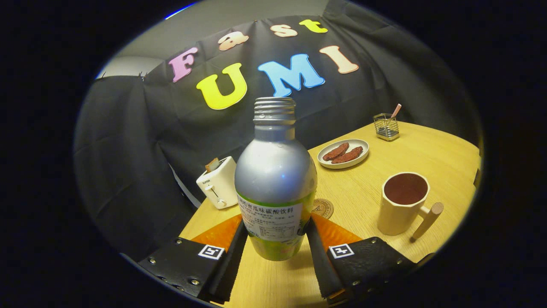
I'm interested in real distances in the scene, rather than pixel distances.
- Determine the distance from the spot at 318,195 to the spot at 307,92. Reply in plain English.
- About 63.7 centimetres apart.
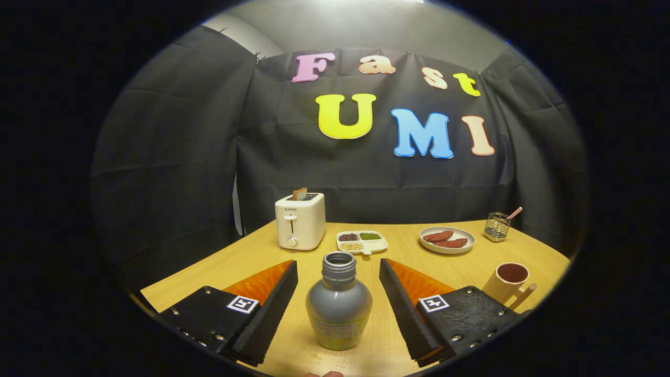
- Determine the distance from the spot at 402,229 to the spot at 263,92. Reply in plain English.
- About 109.5 centimetres apart.
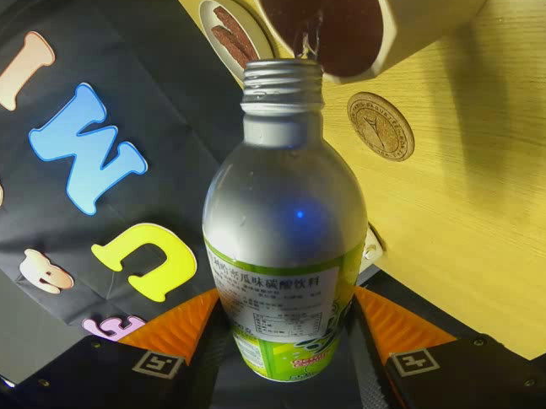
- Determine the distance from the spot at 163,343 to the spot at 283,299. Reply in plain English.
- About 5.4 centimetres apart.
